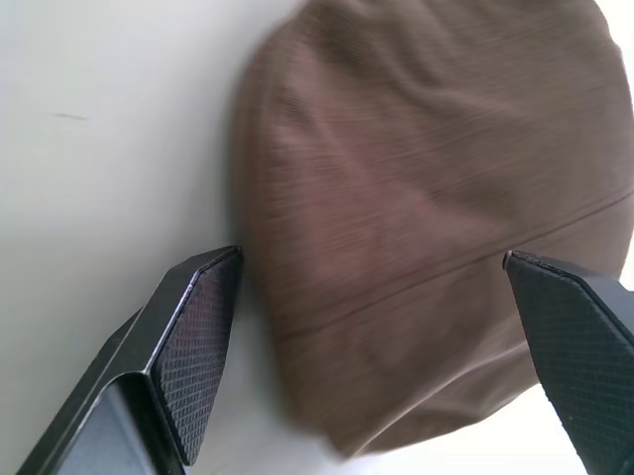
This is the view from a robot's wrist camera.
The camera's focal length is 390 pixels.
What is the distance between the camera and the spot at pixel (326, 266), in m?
Maybe 0.093 metres.

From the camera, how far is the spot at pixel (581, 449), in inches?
That's 2.7 inches.

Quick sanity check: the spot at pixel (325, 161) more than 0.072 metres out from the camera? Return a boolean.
True

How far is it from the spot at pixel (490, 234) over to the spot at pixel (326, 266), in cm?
It's about 5.6 centimetres.

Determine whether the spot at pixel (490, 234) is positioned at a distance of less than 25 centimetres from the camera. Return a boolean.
True

